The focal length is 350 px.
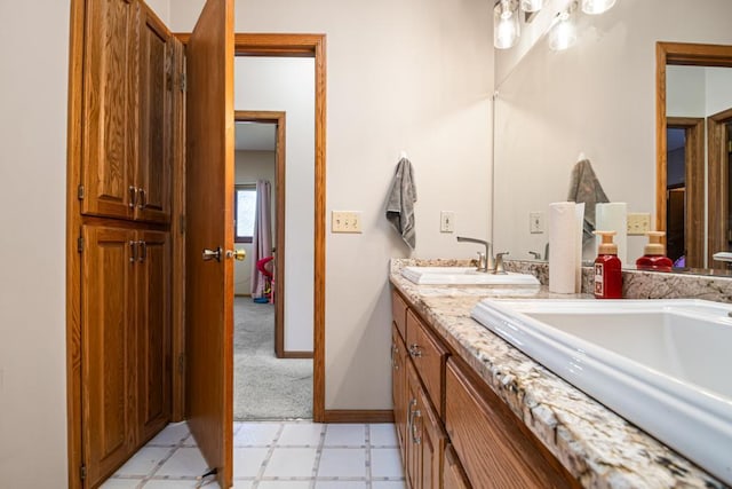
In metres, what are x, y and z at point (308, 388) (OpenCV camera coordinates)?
(-0.38, 0.96, 2.36)

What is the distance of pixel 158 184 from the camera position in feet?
5.72

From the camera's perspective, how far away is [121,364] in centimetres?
147

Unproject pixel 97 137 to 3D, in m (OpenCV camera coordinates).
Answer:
(-1.01, -0.40, 1.34)

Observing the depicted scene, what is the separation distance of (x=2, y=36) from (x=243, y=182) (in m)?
5.55

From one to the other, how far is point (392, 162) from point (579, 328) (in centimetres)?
142

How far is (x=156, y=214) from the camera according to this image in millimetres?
1718

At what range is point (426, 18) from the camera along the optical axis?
193 centimetres

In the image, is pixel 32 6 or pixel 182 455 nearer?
pixel 32 6

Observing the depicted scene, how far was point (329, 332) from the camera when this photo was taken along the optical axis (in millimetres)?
1920

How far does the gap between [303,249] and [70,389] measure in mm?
1901

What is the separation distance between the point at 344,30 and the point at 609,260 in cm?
172

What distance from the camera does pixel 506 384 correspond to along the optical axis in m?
0.41

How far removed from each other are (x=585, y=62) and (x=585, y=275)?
2.40ft

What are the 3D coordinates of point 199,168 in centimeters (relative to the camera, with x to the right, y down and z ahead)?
(-77, -35, 164)

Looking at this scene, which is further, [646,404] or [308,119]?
[308,119]

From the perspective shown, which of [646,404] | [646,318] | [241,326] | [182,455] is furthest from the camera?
[241,326]

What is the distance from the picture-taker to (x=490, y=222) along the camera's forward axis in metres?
1.99

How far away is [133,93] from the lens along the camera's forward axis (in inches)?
60.9

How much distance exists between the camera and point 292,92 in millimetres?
2887

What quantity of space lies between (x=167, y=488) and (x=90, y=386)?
50 cm

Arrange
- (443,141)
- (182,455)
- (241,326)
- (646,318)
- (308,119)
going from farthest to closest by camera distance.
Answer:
(241,326), (308,119), (443,141), (182,455), (646,318)

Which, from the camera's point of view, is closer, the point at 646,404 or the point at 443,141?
the point at 646,404
